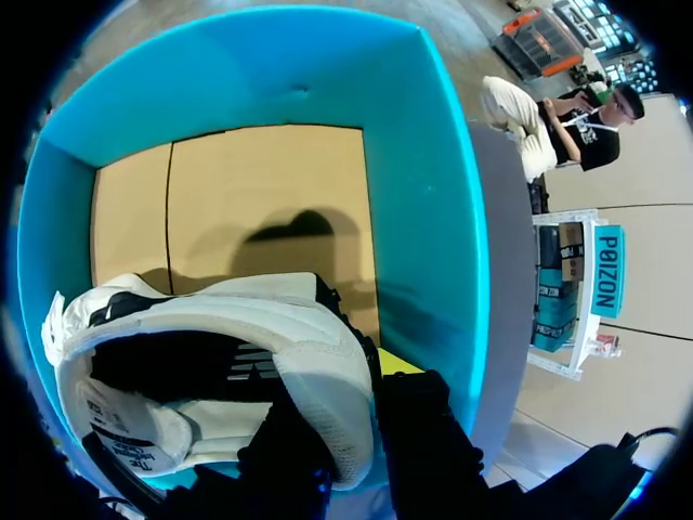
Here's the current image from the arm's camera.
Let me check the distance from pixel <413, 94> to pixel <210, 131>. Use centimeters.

Close to 19.5 cm.

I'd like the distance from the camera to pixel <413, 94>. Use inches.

4.7 in or so.

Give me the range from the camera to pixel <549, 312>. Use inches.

Approximately 34.9 in.

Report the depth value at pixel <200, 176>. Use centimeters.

Its depth is about 16.9 cm.

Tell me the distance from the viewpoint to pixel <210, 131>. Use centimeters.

Looks like 16.4 cm.

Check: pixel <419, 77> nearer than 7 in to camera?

Yes.

